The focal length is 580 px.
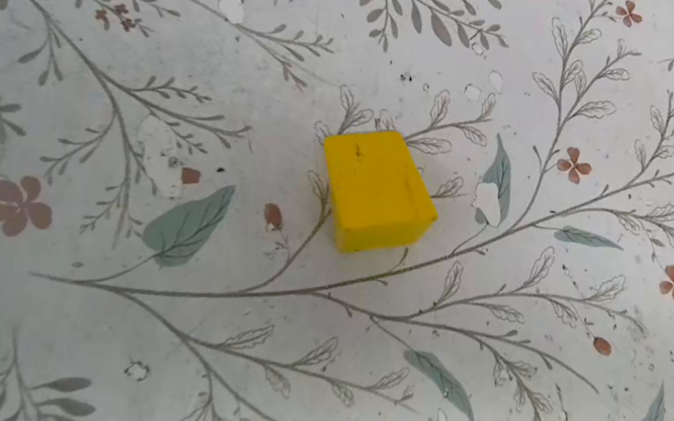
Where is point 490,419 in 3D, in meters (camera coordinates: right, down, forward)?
(0.055, 0.071, 0.204)

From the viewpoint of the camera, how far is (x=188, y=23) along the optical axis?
232 millimetres

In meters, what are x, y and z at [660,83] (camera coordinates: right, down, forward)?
(0.143, -0.054, 0.237)

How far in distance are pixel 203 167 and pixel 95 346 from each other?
0.205 feet

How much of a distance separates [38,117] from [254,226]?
7.5 centimetres

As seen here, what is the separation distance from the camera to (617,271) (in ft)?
0.713

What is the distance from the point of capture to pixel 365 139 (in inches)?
8.68

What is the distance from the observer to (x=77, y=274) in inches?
8.35

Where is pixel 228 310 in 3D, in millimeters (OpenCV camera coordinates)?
(-33, 32, 211)

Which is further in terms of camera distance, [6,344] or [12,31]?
[12,31]

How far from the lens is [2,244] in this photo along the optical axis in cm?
21.3

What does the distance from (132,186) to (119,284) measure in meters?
0.031

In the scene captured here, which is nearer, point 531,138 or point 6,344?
point 6,344

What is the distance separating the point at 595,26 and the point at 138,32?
0.591 feet

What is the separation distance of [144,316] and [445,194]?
0.108 metres

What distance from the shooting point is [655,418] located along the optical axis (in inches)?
8.08

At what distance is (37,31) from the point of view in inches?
9.02

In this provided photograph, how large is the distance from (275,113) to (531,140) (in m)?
0.099

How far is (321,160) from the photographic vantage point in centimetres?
22.3

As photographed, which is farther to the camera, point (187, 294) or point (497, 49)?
point (497, 49)

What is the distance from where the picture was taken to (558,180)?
0.225 metres
